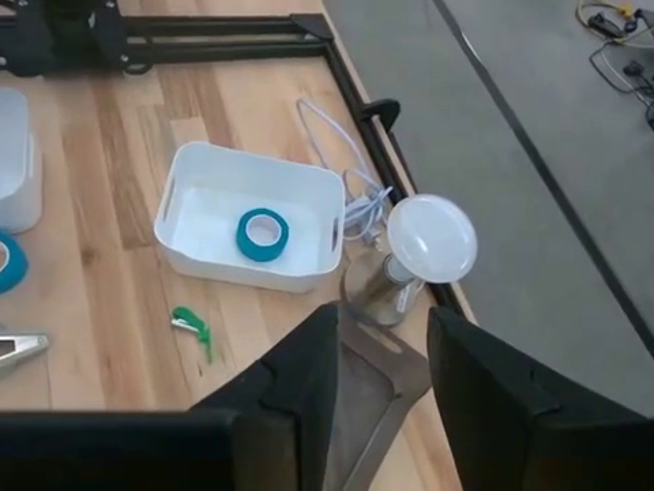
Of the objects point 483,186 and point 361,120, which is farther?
point 483,186

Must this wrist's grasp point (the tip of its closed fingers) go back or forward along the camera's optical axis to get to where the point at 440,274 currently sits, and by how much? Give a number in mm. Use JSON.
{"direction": "forward", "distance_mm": 300}

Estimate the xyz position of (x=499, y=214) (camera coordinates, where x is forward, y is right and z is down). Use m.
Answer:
(1.935, 0.767, -0.136)

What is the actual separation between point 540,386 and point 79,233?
1.800ft

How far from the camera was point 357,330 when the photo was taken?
535mm

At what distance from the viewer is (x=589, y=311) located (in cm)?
180.3

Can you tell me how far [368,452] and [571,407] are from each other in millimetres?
465

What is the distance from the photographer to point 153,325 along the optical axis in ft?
1.60

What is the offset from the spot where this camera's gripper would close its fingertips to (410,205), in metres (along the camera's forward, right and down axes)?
(0.331, 0.069, -0.059)

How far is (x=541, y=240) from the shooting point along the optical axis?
192.6cm

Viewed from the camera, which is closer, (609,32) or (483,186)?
(483,186)

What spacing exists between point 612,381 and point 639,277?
0.59 meters

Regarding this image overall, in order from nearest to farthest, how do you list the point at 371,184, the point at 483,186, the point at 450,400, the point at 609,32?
the point at 450,400 → the point at 371,184 → the point at 483,186 → the point at 609,32

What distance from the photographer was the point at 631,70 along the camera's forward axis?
2.78 metres

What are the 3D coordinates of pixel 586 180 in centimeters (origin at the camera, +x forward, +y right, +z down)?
(220.1, 132.9, -33.1)

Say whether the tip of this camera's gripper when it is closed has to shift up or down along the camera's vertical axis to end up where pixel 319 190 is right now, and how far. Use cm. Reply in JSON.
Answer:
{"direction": "up", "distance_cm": 8.9}

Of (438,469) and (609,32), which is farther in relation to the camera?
(609,32)

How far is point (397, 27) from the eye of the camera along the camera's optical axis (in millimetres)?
2411

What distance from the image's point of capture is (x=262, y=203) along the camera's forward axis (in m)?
0.58

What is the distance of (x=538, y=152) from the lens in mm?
2209

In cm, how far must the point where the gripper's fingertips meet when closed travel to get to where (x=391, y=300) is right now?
44.3

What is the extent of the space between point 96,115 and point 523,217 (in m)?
1.82

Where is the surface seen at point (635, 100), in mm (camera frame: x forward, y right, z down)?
(2692, 1945, -914)

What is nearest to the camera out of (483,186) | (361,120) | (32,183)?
(32,183)

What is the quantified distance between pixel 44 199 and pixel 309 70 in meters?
0.43

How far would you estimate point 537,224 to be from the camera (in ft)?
6.44

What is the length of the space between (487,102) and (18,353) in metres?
2.35
